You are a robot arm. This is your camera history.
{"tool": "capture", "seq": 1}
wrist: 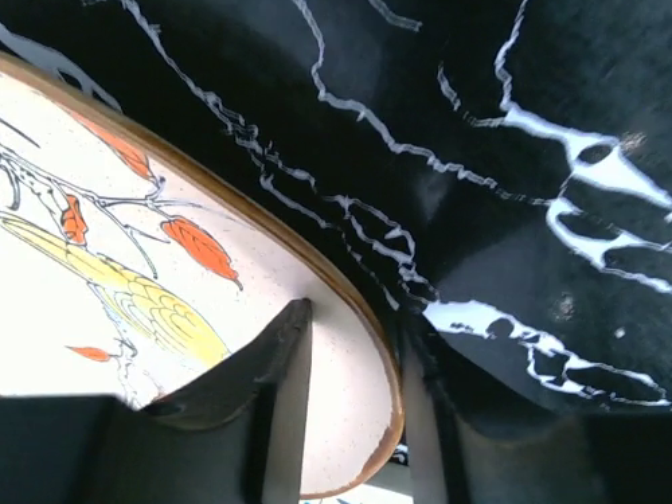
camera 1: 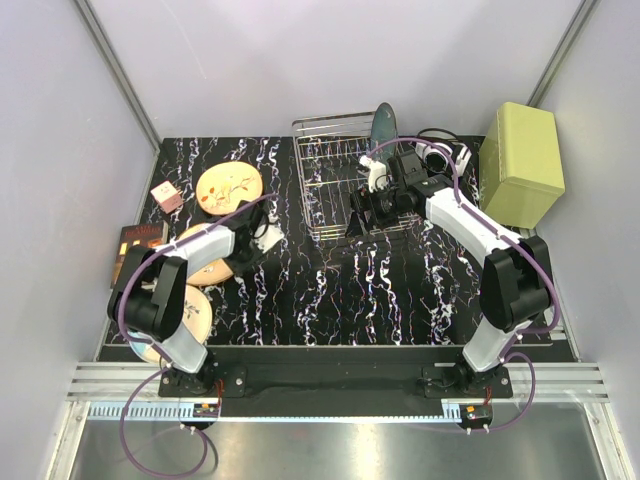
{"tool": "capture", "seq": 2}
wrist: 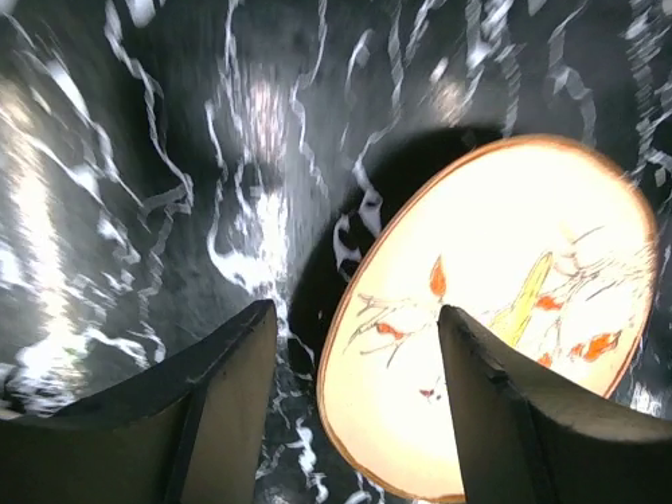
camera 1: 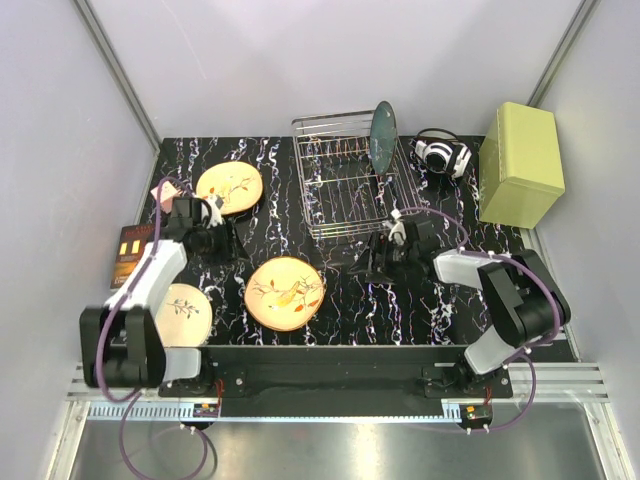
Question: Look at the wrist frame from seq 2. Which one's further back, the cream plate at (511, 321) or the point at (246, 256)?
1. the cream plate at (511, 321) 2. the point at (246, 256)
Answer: 1.

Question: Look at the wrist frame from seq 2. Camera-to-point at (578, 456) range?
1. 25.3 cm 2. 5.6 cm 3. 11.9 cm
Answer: 2.

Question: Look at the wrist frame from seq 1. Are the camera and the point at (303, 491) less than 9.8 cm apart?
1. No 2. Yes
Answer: 1.

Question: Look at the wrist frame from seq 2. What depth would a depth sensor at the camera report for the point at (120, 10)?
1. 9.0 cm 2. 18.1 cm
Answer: 2.

